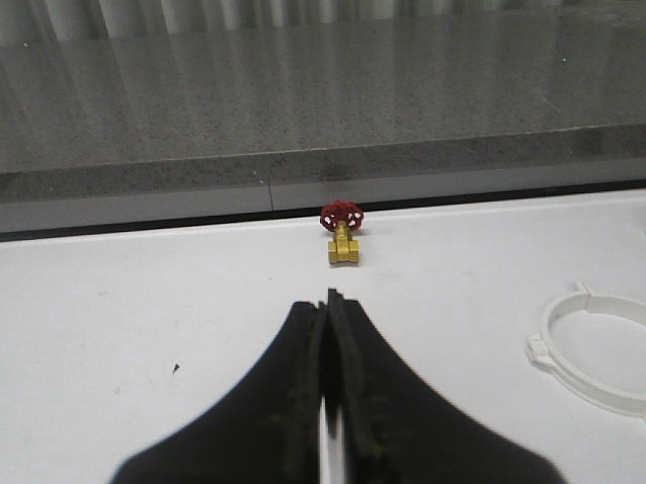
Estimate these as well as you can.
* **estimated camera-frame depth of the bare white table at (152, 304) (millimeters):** 527
